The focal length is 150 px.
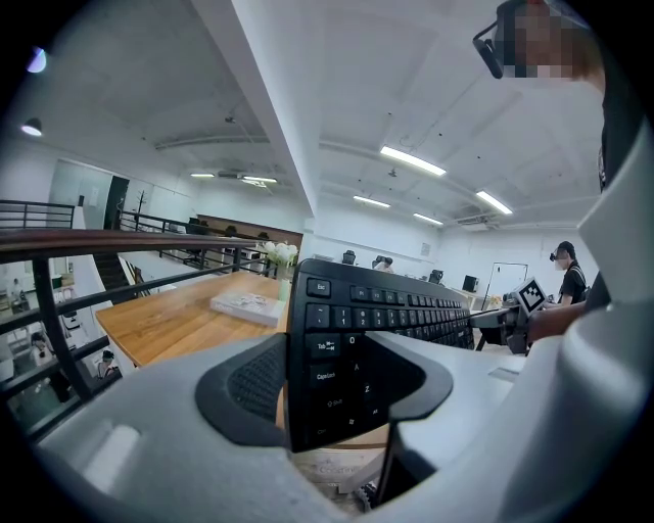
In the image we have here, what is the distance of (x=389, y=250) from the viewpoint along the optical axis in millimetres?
5935

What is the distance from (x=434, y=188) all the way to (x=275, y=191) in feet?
18.660

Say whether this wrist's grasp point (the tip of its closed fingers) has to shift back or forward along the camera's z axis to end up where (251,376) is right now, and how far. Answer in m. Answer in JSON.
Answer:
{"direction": "back", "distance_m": 0.052}

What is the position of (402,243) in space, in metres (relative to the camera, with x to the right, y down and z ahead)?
(3.149, -0.664, 5.912)

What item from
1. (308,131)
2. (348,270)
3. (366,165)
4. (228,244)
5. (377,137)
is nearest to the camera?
(348,270)

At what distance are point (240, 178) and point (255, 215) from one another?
163.0cm

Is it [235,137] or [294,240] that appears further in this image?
[294,240]

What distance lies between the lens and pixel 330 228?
595.8 cm

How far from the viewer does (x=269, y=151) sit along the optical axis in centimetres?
347.4

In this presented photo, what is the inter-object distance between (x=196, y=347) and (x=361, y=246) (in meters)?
5.991

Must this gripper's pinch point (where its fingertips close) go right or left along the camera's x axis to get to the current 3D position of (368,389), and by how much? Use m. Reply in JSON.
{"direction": "right", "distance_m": 0.021}

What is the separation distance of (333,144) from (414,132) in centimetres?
174.4

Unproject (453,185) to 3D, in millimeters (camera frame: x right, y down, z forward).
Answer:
(3395, -1981, 3156)

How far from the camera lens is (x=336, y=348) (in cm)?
9.1

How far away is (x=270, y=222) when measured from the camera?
5888mm

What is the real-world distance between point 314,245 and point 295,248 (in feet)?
17.437

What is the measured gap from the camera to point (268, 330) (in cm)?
48.9

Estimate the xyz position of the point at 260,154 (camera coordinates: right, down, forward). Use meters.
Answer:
(-1.836, -2.966, 3.655)

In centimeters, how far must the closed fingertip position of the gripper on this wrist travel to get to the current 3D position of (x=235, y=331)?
47.0

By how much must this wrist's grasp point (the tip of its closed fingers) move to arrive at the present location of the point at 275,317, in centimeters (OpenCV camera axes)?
(-19.0, 15.7, 41.8)

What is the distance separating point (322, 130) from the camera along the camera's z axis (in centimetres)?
272.1

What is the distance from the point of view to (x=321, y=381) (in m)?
0.083

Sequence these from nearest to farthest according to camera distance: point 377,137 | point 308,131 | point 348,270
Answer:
point 348,270
point 308,131
point 377,137

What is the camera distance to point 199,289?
2.001 ft

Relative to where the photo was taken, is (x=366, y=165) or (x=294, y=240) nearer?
(x=366, y=165)

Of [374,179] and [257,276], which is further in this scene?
[374,179]

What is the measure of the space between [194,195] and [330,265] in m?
8.096
